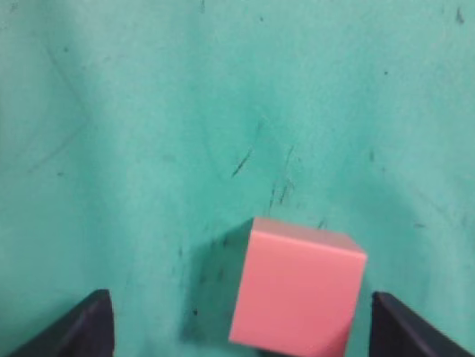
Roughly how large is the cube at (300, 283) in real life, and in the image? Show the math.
Actual size ≈ 3.9 cm
Endpoints: (285, 353), (312, 229)
Apparent size = √((312 − 285)² + (353 − 229)²) = 127 px
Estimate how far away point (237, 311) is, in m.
0.12
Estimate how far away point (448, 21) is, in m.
0.15
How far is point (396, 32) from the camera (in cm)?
14.7
